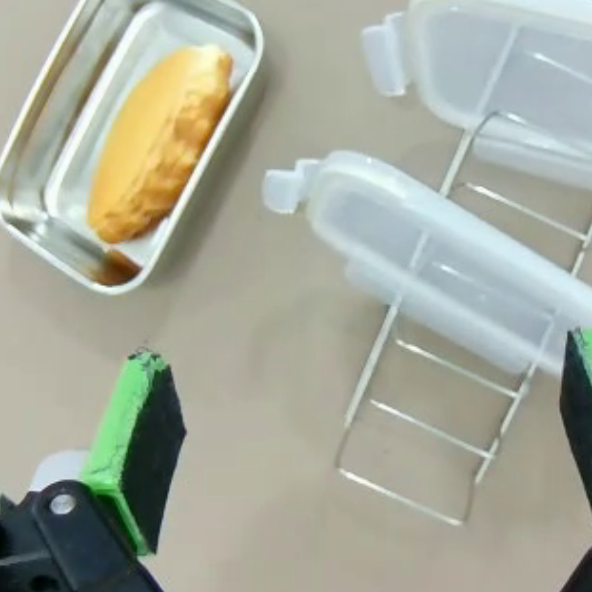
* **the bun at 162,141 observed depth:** 400mm
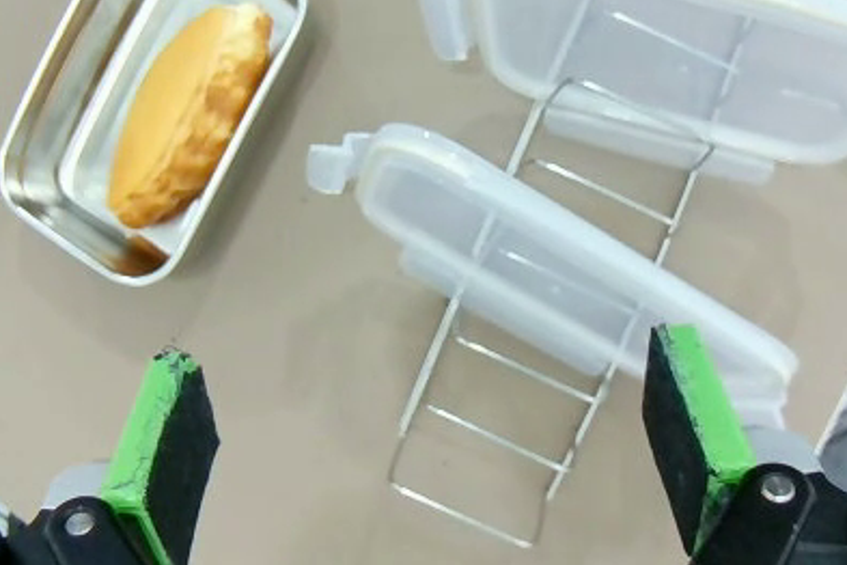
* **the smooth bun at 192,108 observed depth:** 398mm
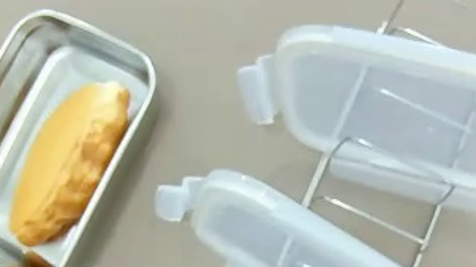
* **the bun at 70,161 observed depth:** 400mm
